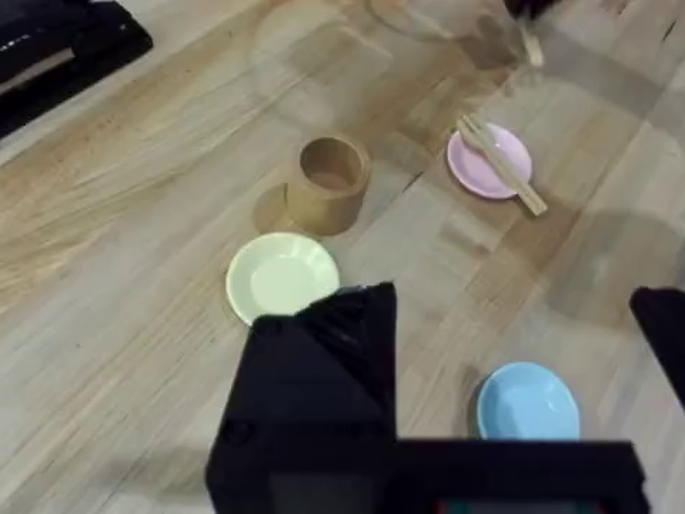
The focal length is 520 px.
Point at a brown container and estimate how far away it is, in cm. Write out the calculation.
Position in the image: (331, 173)
Opposite edges: (312, 231), (343, 138)
Apparent size = sqrt((343 - 312)^2 + (231 - 138)^2) = 98 px
Actual size: about 7.4 cm
Distance from the camera = focal length * actual size / apparent size = 520 * 7.4 / 98 = 39.3 cm
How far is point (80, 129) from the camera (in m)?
0.400
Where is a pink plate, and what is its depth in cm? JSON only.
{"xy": [474, 172], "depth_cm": 46.1}
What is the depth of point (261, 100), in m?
0.449
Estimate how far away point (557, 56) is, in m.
0.557
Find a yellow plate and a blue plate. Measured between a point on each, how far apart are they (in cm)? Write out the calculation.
Yellow plate: pixel (283, 273), depth: about 38.5 cm
Blue plate: pixel (527, 406), depth: about 38.4 cm
Gap across the image: about 20.5 cm
Depth gap = 38.5 - 38.4 = 0.1 cm
Total distance = sqrt(gap across the image^2 + depth gap^2) = sqrt(20.5^2 + 0.1^2) = 20.5 cm
